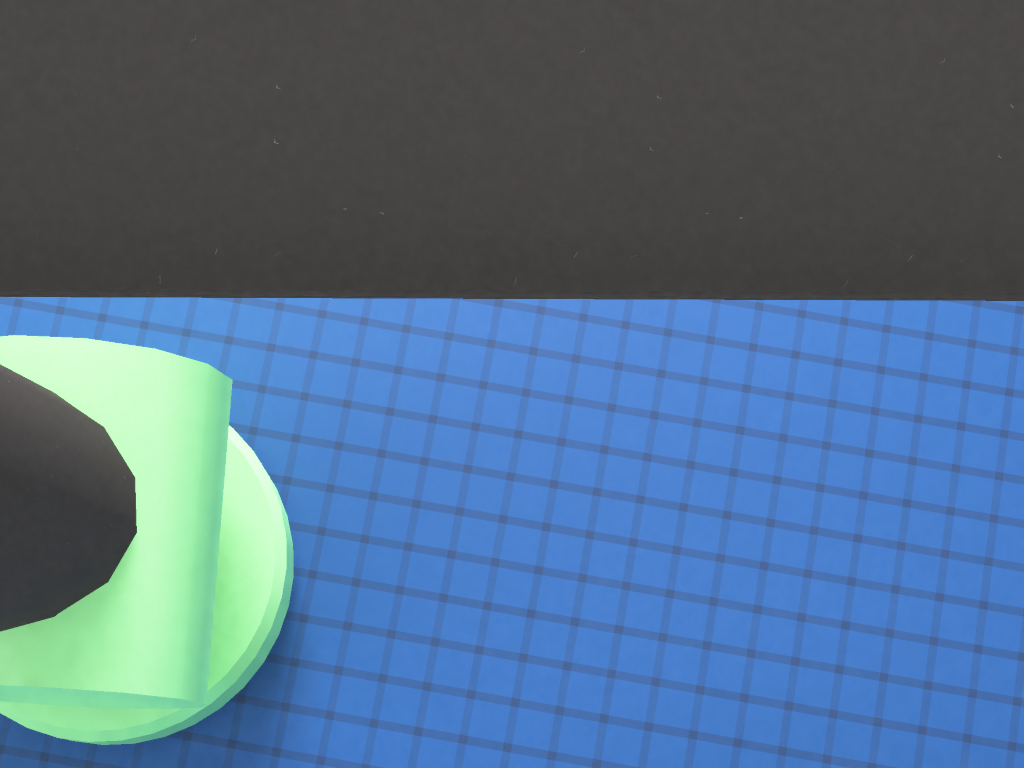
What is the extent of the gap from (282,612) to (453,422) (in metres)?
0.107

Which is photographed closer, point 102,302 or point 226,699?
point 226,699

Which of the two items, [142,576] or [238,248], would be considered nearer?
[238,248]

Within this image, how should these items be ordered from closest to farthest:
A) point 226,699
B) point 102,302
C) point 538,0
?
point 538,0 < point 226,699 < point 102,302

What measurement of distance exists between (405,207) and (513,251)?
0.020 meters

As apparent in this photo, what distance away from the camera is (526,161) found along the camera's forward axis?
26.6cm

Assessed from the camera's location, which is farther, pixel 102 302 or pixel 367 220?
pixel 102 302

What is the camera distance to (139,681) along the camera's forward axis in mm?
637

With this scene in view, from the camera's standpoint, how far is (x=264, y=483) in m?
0.758

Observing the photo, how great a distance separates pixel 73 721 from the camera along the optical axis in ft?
2.411

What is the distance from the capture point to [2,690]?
65.0 cm

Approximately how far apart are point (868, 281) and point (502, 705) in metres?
0.501

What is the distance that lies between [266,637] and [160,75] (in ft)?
1.702

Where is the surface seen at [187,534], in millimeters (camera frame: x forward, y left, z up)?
(660, 112, -52)

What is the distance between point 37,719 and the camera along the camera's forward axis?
2.411 ft

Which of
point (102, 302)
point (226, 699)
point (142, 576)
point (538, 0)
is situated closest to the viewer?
point (538, 0)

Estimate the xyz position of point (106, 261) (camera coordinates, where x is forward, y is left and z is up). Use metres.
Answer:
(0.271, 0.058, 0.017)

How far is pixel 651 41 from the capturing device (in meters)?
0.262

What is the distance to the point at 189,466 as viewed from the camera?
26.16 inches

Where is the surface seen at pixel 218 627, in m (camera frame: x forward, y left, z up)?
(0.744, 0.115, -0.095)

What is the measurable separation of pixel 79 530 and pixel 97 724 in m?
0.157

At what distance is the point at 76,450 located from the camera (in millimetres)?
602

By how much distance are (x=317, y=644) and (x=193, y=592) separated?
12.4 centimetres
